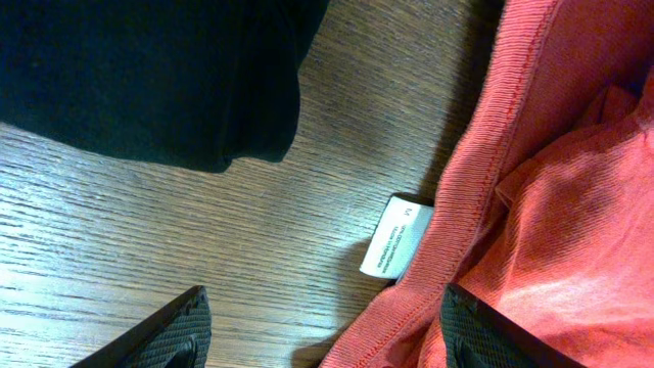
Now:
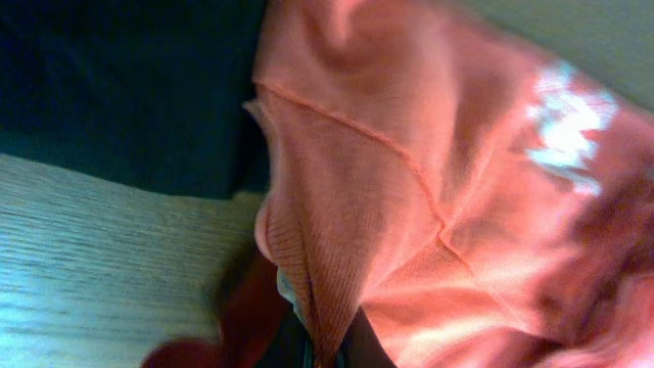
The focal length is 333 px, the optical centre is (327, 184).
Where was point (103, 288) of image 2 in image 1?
[61, 263]
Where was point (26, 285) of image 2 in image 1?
out of view
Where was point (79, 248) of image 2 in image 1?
[20, 211]
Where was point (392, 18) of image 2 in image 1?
out of view
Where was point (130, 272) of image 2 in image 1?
[94, 245]
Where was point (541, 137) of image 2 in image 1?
out of view
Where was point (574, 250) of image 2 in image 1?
out of view
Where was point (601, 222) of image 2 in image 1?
out of view
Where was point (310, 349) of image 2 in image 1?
on the gripper
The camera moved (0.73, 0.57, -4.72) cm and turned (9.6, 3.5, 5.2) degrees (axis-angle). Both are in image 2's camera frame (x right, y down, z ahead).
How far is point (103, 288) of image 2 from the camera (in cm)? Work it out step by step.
In image 1: (61, 263)
Lens distortion: small
Corrected for the turn = (61, 263) rotated by (-9.6, -3.5, -5.2) degrees = (19, 360)
Shift in x = 19 − 103 = -84 px
Pixels from centre = 19 − 327 = -308 px
Depth = (focal length × move right − pixels from centre × move ahead) / shift = (333 × 0.73 − (-308) × (-4.72)) / (-84) = (243.09 − 1453.76) / (-84) = -1210.67 / (-84) = 14.4 cm
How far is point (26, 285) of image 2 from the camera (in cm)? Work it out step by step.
In image 1: out of view, so can't triangulate
Depth by eye ≈ 13.5 cm
